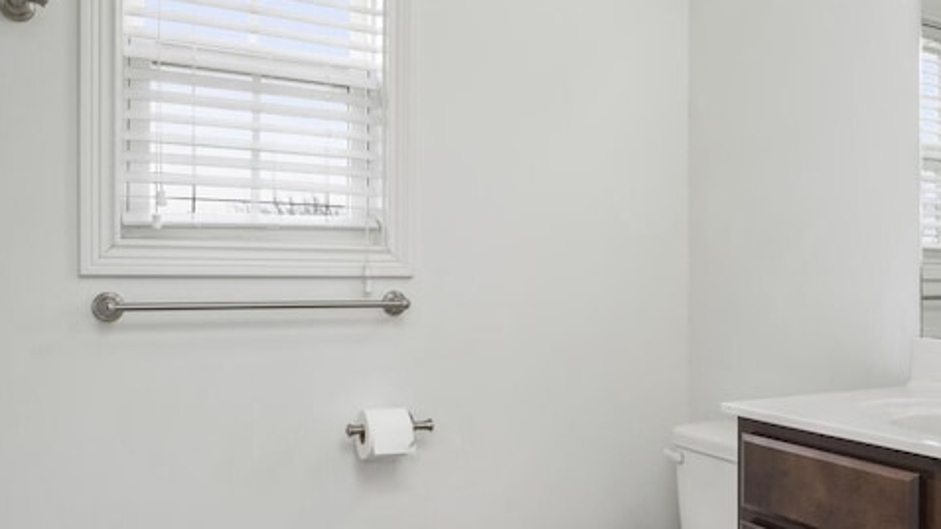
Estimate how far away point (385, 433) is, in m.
2.012
